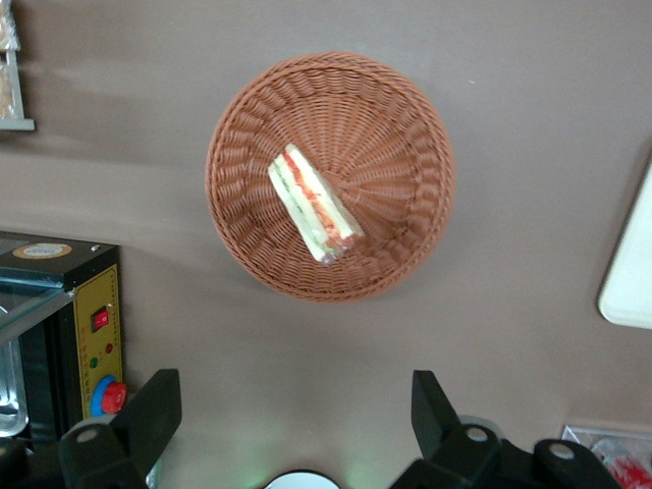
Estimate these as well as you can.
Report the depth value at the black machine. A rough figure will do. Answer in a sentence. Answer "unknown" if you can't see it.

The black machine sits about 44cm away.

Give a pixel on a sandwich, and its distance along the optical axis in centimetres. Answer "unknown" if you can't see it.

(315, 204), 43cm

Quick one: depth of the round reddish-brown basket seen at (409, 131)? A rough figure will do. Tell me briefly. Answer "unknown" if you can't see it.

48cm.

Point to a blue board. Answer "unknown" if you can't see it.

unknown

